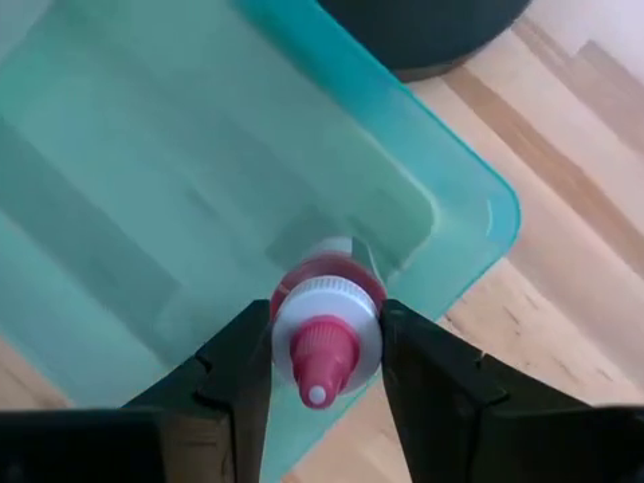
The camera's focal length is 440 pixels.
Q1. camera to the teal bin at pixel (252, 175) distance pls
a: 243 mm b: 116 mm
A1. a

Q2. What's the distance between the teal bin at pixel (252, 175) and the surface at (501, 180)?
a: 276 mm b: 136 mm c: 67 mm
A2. b

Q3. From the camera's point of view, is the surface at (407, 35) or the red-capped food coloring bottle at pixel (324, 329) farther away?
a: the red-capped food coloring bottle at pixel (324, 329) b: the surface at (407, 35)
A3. b

